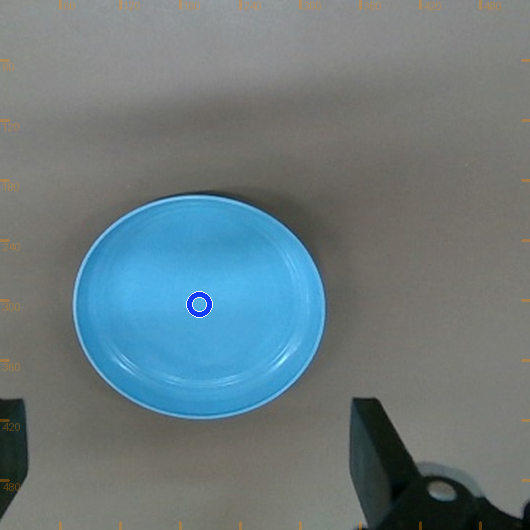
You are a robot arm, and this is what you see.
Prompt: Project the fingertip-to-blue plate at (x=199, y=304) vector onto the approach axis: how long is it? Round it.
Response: About 29 cm.

